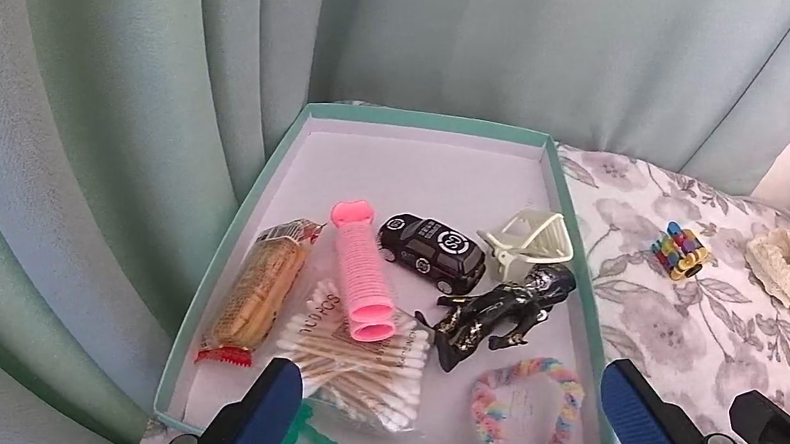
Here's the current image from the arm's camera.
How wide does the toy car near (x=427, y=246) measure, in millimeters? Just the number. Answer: 34
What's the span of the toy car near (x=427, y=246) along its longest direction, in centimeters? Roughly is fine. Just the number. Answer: 7
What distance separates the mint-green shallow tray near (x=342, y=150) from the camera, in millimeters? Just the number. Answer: 328
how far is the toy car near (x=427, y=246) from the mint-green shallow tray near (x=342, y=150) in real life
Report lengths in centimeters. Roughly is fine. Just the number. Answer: 15
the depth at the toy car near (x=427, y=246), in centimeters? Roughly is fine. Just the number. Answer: 23
